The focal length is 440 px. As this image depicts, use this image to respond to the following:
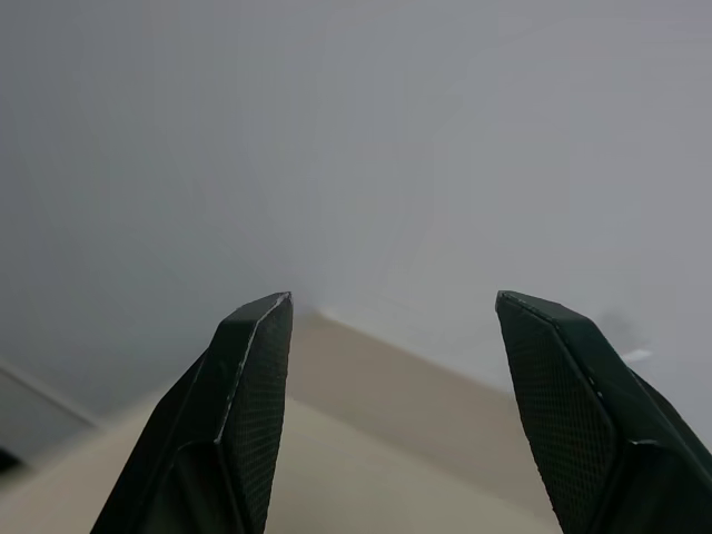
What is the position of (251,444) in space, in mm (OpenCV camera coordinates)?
(-16, 27, 67)

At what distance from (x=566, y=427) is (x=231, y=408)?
5.2 centimetres

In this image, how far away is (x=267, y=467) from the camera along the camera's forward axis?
75 mm

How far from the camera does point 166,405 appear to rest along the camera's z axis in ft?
0.212

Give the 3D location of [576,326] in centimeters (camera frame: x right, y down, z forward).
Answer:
(3.8, 1.0, 7.4)

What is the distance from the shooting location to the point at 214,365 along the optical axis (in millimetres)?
68

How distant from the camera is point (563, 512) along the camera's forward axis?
71mm

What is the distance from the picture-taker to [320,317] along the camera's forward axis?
676mm

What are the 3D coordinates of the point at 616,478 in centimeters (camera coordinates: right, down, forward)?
(3.5, 2.9, 5.9)

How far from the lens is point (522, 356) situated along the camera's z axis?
8.9 centimetres

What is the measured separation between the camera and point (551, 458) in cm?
7.6

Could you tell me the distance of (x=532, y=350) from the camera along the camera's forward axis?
83 mm

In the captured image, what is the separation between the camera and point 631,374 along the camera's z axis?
6.5 cm
